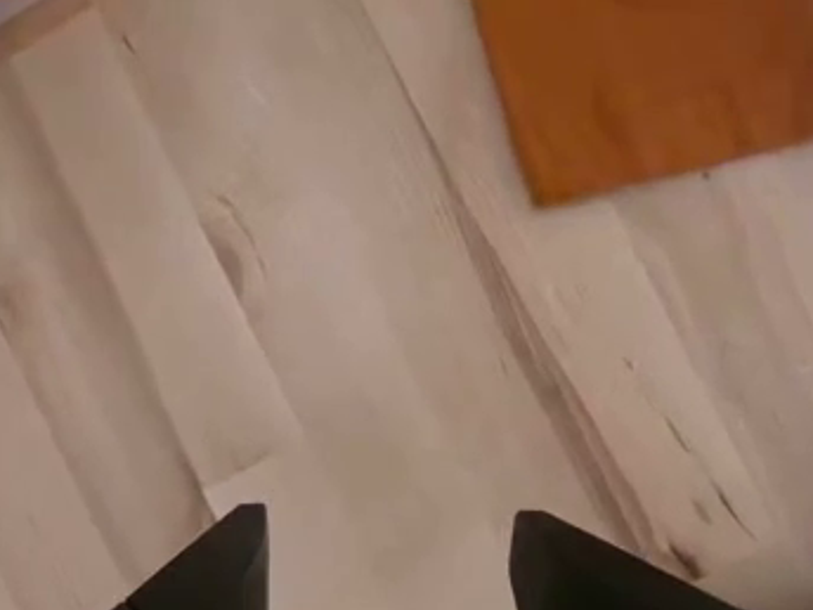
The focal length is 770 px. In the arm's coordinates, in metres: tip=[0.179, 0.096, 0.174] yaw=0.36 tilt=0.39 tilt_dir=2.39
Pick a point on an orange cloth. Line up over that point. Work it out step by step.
Orange cloth: at (667, 74)
Where the gripper would land: (419, 455)
Gap right in the picture ≈ 0.087 m
Gap up in the picture ≈ 0.137 m
Picture right, in the arm's axes = (cos(yaw), sin(yaw)) = (cos(0.36), sin(0.36)) = (0.936, 0.352)
Picture up, in the arm's axes = (-sin(yaw), cos(yaw)) = (-0.352, 0.936)
Move = gap right * picture right + gap up * picture up = 0.087 * (0.936, 0.352) + 0.137 * (-0.352, 0.936) = (0.033, 0.159) m
Target = tip + move = (0.179, 0.096) + (0.033, 0.159) = (0.212, 0.255) m
Distance to move = sqrt(0.033^2 + 0.159^2) = 0.162 m
Already lined up (within 0.02 m)? 0.162 >= 0.02, so no
